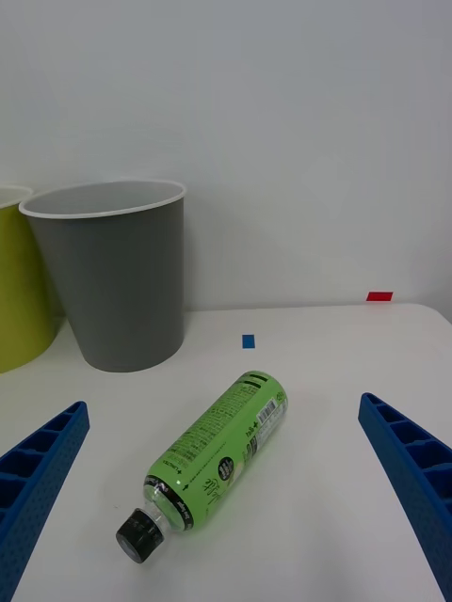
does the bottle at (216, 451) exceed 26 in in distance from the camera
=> No.
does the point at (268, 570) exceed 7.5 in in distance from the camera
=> Yes.
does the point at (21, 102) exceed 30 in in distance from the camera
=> No.
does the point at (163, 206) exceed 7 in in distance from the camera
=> Yes.
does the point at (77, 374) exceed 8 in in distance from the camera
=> Yes.
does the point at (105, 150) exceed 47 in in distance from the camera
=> No.
